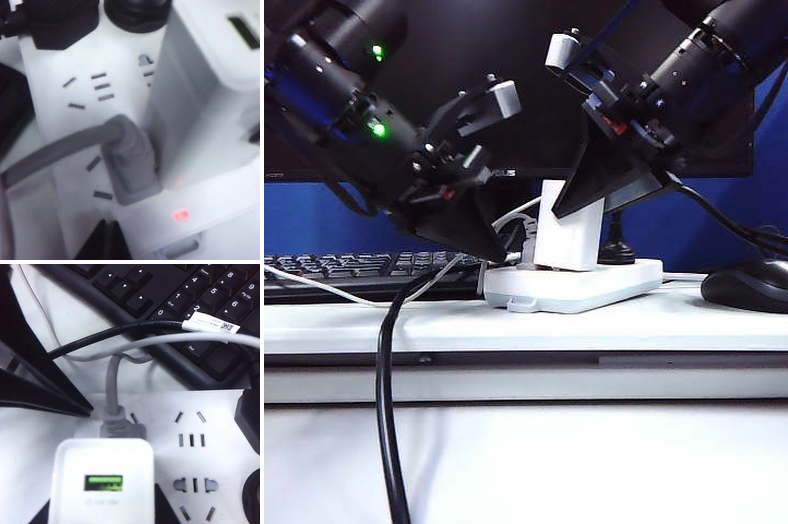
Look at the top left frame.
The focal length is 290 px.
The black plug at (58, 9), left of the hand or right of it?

left

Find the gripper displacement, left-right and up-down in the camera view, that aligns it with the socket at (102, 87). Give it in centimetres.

0.8 centimeters left; 2.0 centimeters up

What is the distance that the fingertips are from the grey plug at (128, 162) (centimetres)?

2.1 centimeters

